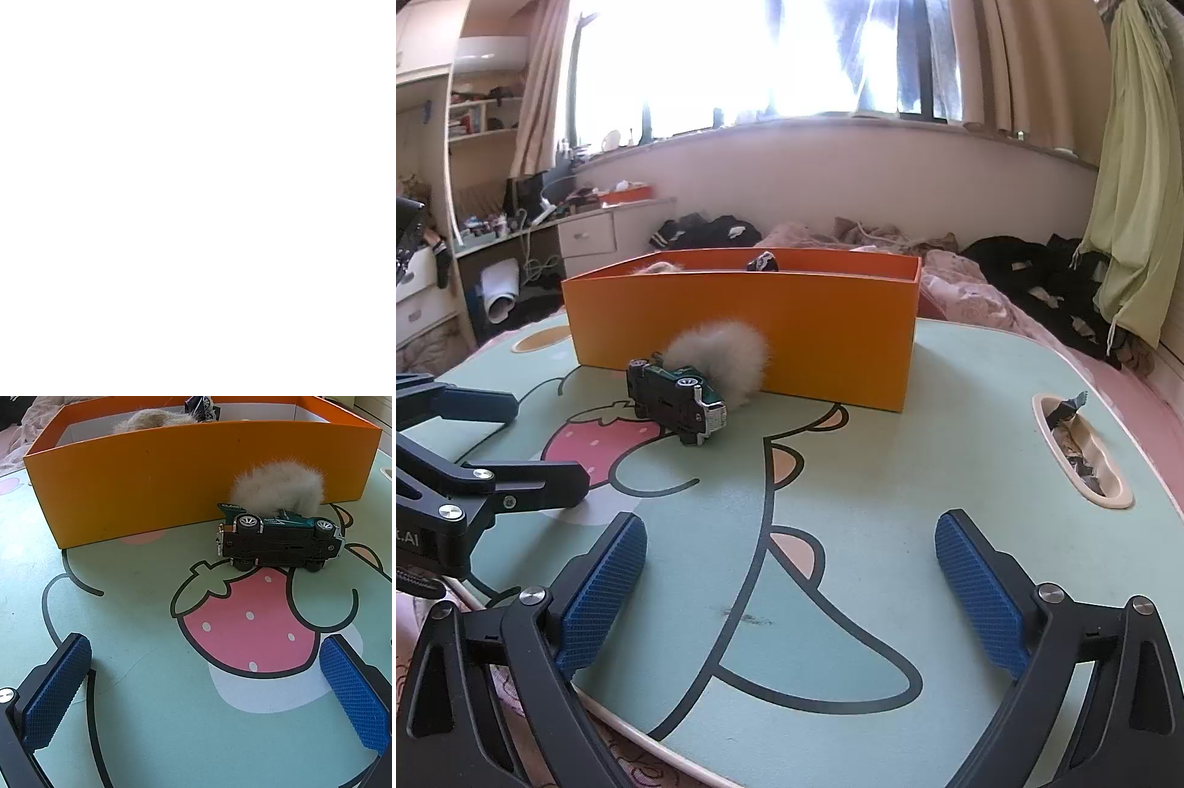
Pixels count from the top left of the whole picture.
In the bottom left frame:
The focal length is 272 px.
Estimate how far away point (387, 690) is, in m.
0.065
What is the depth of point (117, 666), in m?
0.112
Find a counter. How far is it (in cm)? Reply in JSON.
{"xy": [11, 617], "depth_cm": 12.5}
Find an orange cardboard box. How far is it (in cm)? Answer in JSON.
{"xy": [161, 494], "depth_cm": 15.2}
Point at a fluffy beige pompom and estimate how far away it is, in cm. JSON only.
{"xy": [277, 486], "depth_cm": 14.8}
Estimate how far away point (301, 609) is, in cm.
13.6
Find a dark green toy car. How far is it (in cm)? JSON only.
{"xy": [277, 539], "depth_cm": 13.9}
